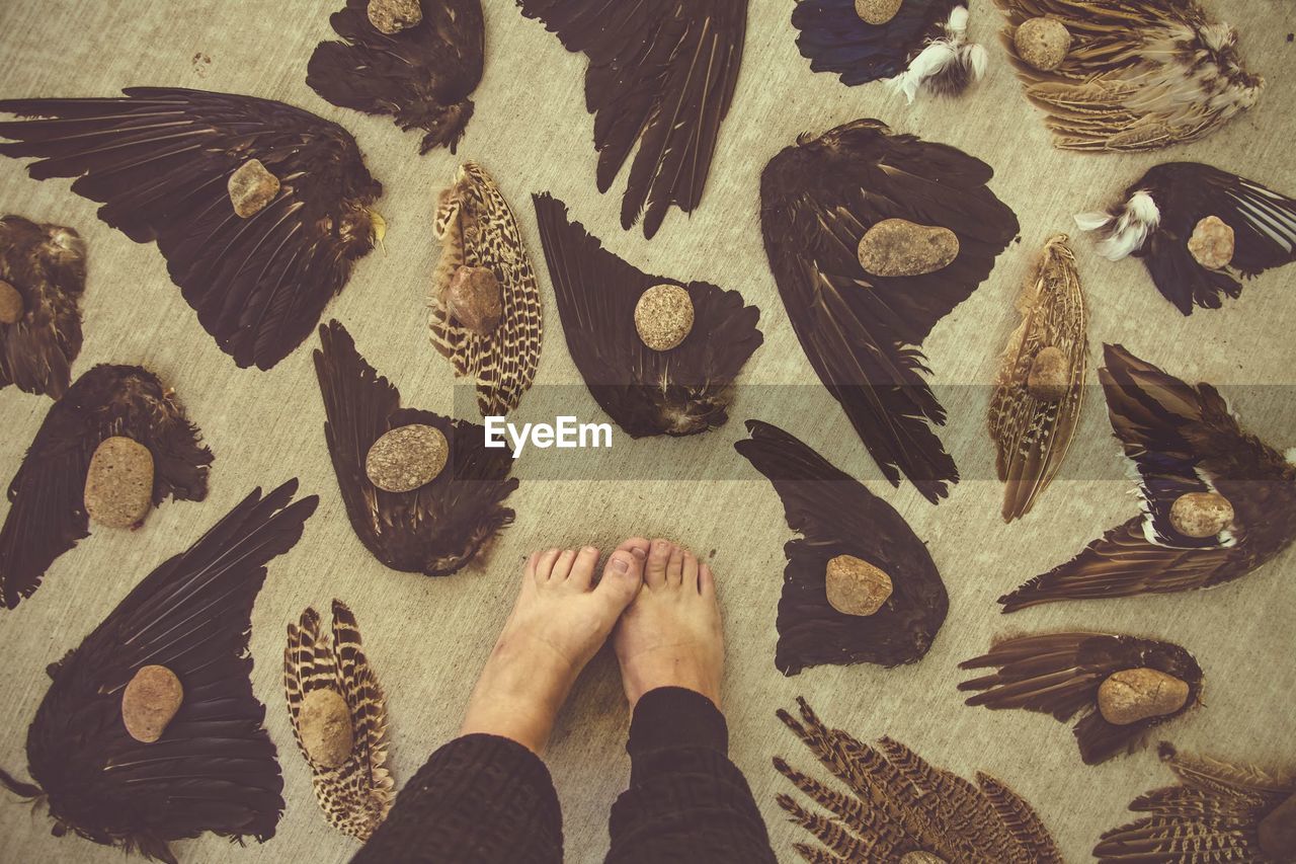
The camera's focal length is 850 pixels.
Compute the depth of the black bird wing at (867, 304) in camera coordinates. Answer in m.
0.993
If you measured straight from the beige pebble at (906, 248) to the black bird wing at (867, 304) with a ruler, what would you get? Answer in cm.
7.5
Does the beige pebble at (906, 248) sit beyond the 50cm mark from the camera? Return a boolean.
true
